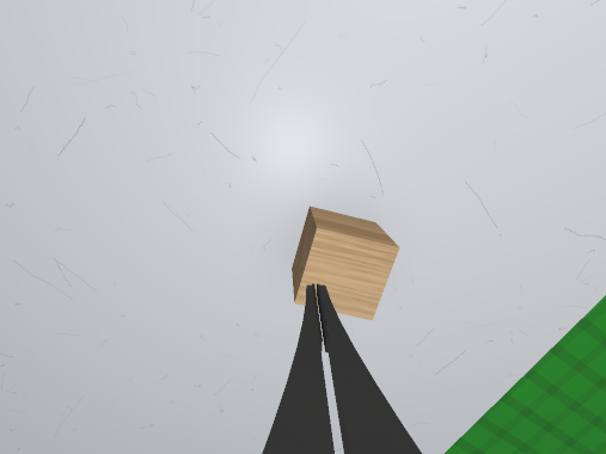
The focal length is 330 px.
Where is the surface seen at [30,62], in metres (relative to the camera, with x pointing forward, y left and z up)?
(0.177, 0.154, 0.093)

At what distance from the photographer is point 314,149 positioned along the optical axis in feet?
0.668

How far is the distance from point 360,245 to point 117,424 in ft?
0.795

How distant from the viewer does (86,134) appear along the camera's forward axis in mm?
191

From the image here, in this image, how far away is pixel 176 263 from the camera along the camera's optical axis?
0.220 metres

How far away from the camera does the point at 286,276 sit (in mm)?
228

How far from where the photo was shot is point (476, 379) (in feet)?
0.869

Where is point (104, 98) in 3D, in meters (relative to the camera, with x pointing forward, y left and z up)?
(0.186, 0.115, 0.075)

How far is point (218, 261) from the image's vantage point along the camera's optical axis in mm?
222

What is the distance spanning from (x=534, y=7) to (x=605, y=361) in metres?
0.255

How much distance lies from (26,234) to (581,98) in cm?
35.2

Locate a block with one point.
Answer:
(343, 262)

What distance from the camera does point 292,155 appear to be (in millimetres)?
204

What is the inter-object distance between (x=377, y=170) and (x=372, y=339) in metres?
0.123

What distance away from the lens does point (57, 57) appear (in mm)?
178
